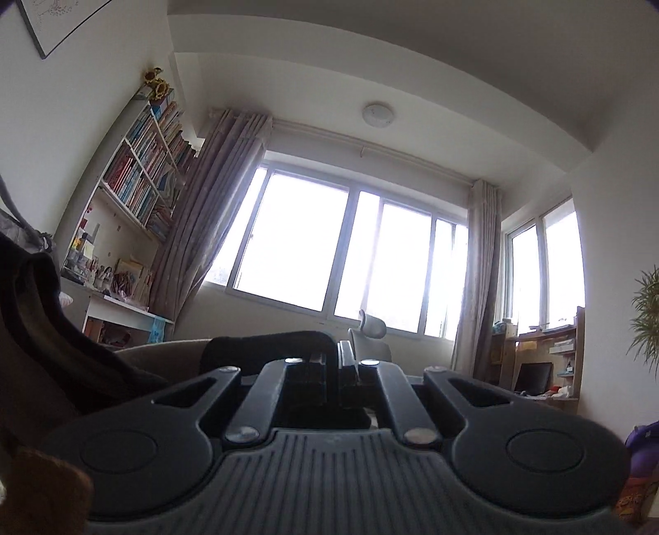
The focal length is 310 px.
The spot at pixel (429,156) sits 8.2 ft from the camera.
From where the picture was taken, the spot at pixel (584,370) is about 4.1 ft away.
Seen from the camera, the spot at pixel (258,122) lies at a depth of 7.7 ft.
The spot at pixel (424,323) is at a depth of 7.9 ft.
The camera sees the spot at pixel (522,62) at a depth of 4.1 ft.
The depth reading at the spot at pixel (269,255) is 7.8 ft.
